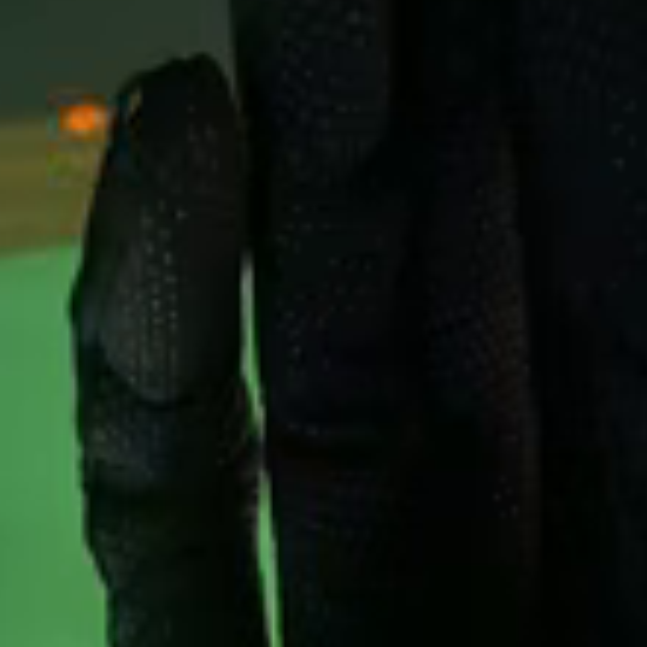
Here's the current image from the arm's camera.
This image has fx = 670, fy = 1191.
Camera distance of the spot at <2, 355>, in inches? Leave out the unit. 14.3
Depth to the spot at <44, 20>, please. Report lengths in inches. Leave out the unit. 7.7
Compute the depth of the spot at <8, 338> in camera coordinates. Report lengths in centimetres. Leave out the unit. 36.5
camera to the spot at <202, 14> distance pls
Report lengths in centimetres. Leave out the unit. 21.1
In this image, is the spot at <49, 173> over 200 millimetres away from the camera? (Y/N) Y
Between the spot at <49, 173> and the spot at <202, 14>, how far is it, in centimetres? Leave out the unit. 10.2
